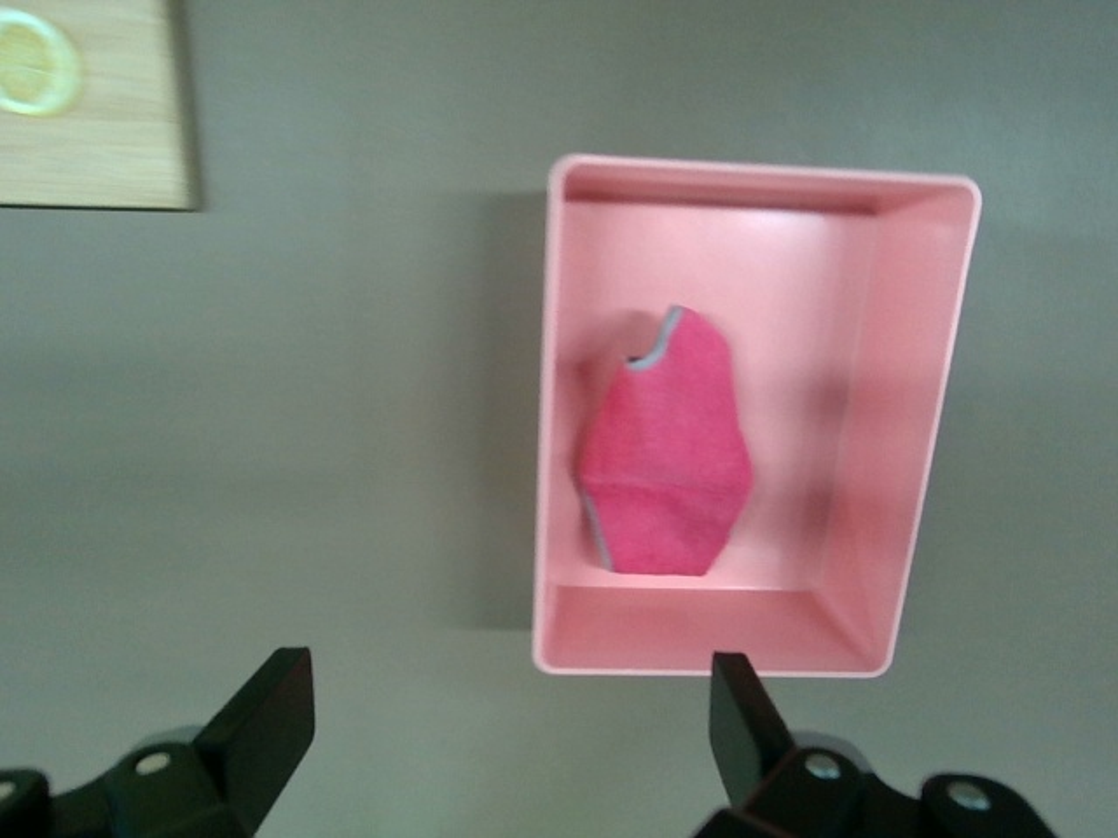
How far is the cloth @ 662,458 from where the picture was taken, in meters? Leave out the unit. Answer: 0.467
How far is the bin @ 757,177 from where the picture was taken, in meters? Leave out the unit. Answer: 0.393
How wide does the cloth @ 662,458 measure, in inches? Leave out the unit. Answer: 4.6
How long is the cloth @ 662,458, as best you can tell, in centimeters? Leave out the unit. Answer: 19.0
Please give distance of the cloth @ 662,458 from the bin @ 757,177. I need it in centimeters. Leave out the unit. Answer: 18.9
